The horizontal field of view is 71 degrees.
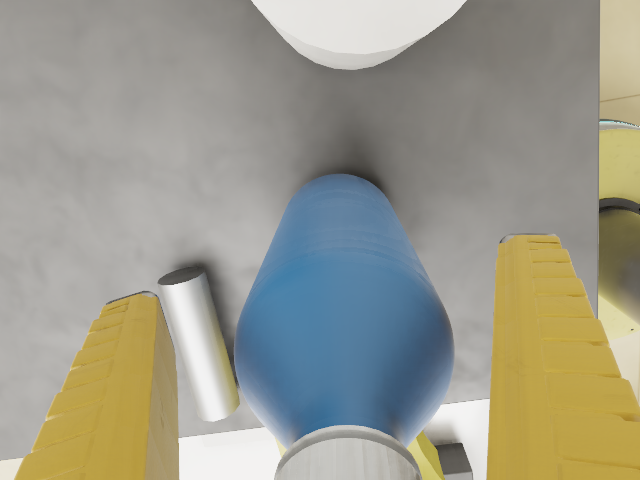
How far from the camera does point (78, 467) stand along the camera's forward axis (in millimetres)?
81

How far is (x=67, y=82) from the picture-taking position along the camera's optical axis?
26.6 cm

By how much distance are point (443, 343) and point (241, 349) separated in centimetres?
6.0

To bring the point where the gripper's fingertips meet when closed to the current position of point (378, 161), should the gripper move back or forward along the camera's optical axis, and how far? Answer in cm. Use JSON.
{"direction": "forward", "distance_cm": 10.8}

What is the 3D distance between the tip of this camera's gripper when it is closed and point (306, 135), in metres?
0.14

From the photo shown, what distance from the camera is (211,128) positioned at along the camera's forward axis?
0.27 meters

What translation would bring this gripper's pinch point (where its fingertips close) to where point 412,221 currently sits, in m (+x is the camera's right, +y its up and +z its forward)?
(0.055, 0.033, 0.119)

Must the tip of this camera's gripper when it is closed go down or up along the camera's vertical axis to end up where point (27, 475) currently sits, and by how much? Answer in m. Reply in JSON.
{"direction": "down", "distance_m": 0.021}

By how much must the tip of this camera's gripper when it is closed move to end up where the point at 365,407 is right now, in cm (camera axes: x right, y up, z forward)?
(0.7, -1.7, -6.4)

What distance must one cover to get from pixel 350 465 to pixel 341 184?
17.2 centimetres

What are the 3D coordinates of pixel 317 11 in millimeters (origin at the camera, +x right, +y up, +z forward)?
(-1, 81, 160)

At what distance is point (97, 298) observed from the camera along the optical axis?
309mm

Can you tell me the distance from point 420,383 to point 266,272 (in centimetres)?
5.9

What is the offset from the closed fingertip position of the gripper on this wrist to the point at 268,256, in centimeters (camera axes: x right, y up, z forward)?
(-2.3, 1.5, 0.4)

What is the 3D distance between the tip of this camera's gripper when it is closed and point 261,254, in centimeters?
13.6

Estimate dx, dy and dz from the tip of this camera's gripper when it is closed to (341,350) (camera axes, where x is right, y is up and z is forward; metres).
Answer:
(0.002, -0.006, -0.054)

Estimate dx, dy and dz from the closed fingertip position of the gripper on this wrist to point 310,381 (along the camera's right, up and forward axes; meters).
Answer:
(-0.006, -0.013, -0.057)

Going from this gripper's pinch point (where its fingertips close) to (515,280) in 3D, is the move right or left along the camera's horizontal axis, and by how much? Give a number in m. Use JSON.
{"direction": "right", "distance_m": 0.049}

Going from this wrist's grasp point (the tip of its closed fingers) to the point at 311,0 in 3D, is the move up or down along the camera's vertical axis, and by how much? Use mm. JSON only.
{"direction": "up", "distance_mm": 106}

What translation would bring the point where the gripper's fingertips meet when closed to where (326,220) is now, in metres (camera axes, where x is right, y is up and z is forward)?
(-0.001, 0.029, 0.004)
